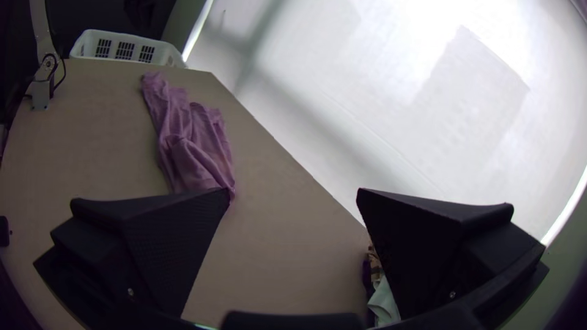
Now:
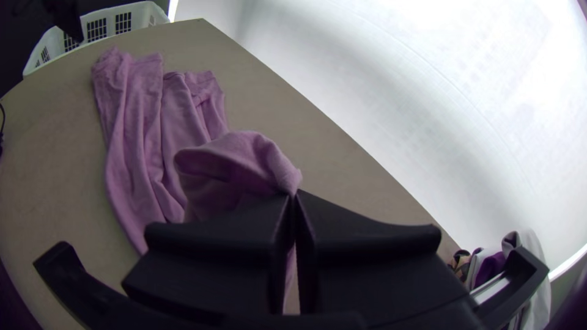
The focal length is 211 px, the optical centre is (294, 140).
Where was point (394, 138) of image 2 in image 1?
[331, 169]
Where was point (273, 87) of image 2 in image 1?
[254, 127]
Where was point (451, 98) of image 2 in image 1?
[369, 139]
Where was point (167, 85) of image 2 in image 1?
[193, 108]
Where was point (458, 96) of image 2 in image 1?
[375, 137]
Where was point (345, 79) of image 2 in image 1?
[301, 129]
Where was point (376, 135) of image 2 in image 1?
[320, 167]
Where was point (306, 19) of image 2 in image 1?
[282, 88]
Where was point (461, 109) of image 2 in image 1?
[377, 146]
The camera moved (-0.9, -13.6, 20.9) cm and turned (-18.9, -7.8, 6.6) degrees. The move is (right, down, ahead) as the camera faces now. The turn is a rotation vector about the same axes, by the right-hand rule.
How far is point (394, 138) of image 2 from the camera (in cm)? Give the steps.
Same point in image 1: (331, 169)
Lens distortion: too large to triangulate
Estimated depth ≈ 41.6 cm
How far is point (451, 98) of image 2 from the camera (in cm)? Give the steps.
Same point in image 1: (369, 139)
Lens distortion: too large to triangulate
Estimated depth ≈ 30.6 cm
